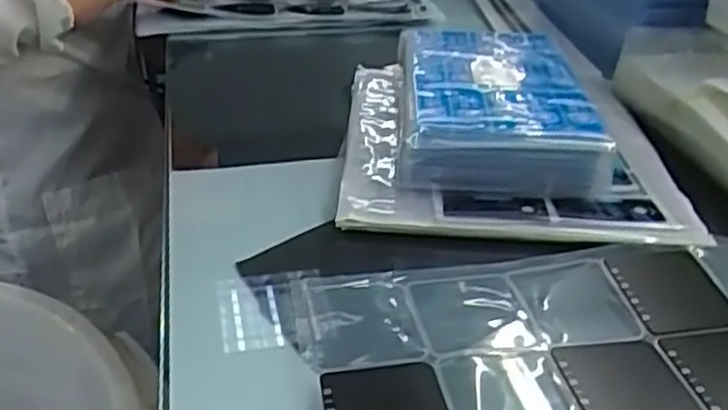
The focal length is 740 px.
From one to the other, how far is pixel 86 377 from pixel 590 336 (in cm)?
48.9

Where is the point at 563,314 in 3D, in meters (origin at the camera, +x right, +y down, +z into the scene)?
(0.096, 0.053, 0.356)

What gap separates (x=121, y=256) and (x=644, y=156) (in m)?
0.607

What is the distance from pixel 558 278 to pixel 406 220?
8.9cm

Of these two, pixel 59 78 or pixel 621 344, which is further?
pixel 59 78

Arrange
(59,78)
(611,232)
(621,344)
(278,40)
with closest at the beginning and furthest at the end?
(621,344), (611,232), (278,40), (59,78)

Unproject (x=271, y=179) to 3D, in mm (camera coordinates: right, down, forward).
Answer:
(-62, -17, 498)

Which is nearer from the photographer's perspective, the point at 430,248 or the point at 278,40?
the point at 430,248

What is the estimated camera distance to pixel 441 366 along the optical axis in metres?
0.323

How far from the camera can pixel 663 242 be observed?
40.2 cm

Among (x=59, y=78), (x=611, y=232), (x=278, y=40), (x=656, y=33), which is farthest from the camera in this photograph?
(x=59, y=78)

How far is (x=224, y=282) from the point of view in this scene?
1.805 ft

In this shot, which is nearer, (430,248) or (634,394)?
(634,394)

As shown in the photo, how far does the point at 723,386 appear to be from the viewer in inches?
13.92

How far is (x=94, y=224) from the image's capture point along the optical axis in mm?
845

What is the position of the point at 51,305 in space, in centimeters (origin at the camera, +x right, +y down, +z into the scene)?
(-28.3, 9.1, 67.2)

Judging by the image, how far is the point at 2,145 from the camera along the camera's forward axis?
2.598 feet

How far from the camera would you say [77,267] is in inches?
33.71

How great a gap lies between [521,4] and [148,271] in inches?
21.23

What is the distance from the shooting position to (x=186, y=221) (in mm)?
530

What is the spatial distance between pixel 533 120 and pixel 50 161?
58.9 cm

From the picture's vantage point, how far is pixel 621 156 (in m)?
0.465

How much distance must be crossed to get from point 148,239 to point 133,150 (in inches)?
4.19
